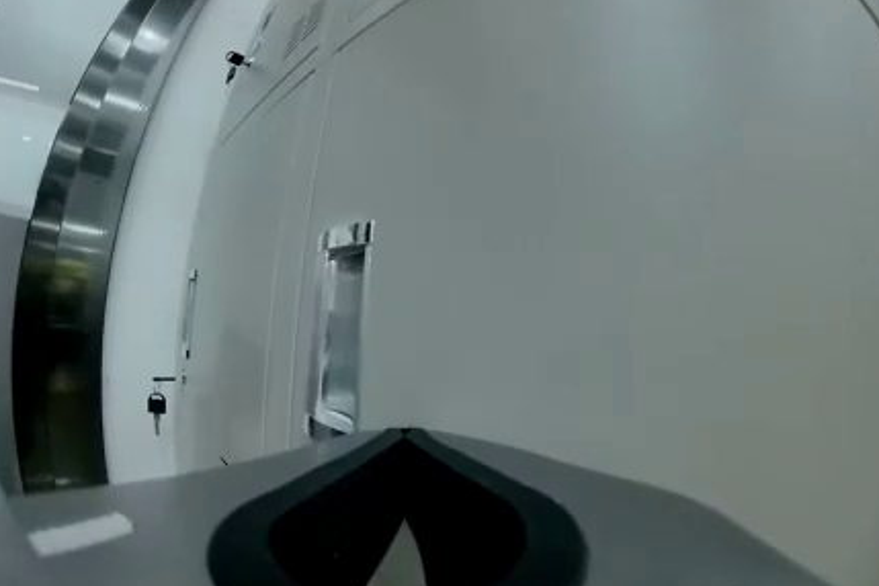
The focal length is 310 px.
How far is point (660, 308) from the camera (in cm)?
6.7
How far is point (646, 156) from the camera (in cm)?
7.3
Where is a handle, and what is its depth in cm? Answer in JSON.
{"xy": [339, 326], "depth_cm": 14.4}
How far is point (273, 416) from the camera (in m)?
0.173
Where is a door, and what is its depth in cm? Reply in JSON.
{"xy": [640, 169], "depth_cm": 7.4}
